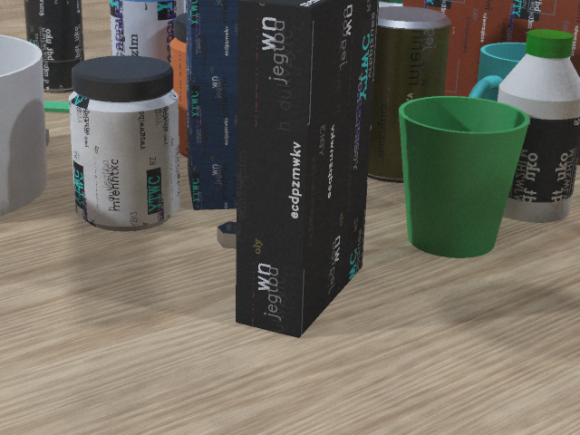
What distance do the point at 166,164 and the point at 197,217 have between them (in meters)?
0.050

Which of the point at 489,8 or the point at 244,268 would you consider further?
the point at 489,8

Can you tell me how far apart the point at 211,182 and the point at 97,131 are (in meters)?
0.095

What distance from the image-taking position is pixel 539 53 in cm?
64.6

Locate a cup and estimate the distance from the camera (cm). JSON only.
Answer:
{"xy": [458, 171], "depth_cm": 58.6}

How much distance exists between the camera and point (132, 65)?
2.067ft

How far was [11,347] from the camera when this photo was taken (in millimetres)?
501

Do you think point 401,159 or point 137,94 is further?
point 401,159

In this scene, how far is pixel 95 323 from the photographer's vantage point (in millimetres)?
527

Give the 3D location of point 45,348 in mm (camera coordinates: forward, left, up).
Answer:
(501, 125, -67)

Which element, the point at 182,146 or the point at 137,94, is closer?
the point at 137,94

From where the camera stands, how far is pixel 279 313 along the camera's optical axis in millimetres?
516

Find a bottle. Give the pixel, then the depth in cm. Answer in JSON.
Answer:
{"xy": [548, 129], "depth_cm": 64.7}

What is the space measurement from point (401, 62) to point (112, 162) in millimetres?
222

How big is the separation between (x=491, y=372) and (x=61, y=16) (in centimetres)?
58.5

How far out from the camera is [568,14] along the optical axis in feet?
2.472

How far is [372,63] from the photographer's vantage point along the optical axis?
54.4 centimetres

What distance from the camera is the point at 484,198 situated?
0.596 m

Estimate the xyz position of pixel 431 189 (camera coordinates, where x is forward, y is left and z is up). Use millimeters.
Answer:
(599, -87, 17)
